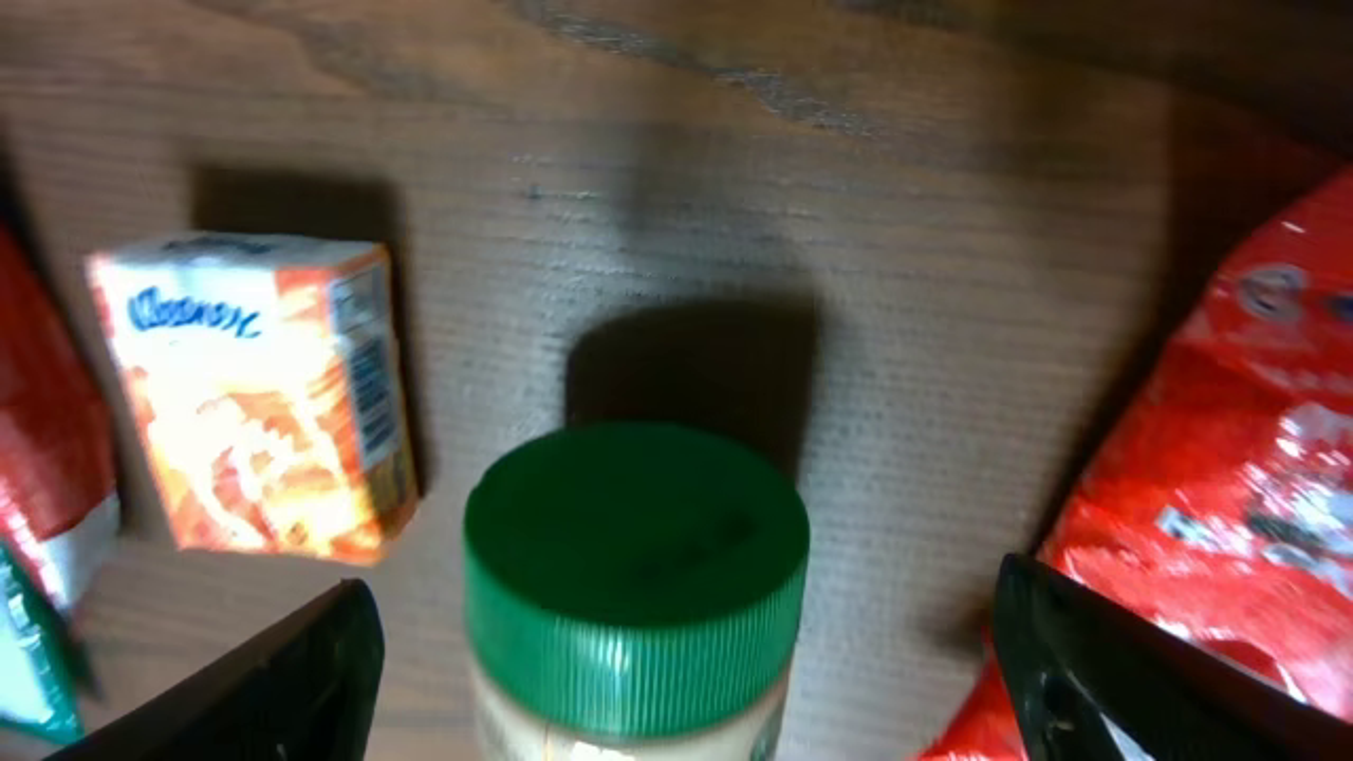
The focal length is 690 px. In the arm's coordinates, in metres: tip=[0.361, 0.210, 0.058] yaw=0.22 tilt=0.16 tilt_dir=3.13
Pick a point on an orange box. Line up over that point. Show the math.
Orange box: pixel (246, 320)
Where the gripper would land: (699, 501)
Gap right in the picture ≈ -0.091 m
Gap up in the picture ≈ 0.028 m
Picture right, in the arm's axes = (cos(yaw), sin(yaw)) = (cos(0.22), sin(0.22)) = (0.976, 0.218)
Picture up, in the arm's axes = (-sin(yaw), cos(yaw)) = (-0.218, 0.976)
Move = gap right · picture right + gap up · picture up = -0.091 · (0.976, 0.218) + 0.028 · (-0.218, 0.976) = (-0.095, 0.007) m
New position = tip + move = (0.361, 0.210) + (-0.095, 0.007) = (0.266, 0.217) m
Distance to move = √((-0.095)² + 0.007²) = 0.095 m
Already lined up (within 0.02 m)? 0.095 ≥ 0.02, so no
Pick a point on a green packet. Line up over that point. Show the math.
Green packet: pixel (34, 664)
Where the gripper would land: (699, 501)
Gap right in the picture ≈ -0.221 m
Gap up in the picture ≈ -0.104 m
Picture right, in the arm's axes = (cos(yaw), sin(yaw)) = (cos(0.22), sin(0.22)) = (0.976, 0.218)
Picture up, in the arm's axes = (-sin(yaw), cos(yaw)) = (-0.218, 0.976)
Move = gap right · picture right + gap up · picture up = -0.221 · (0.976, 0.218) + (-0.104) · (-0.218, 0.976) = (-0.193, -0.150) m
New position = tip + move = (0.361, 0.210) + (-0.193, -0.150) = (0.168, 0.060) m
Distance to move = √((-0.193)² + (-0.150)²) = 0.244 m
Already lined up (within 0.02 m)? 0.244 ≥ 0.02, so no
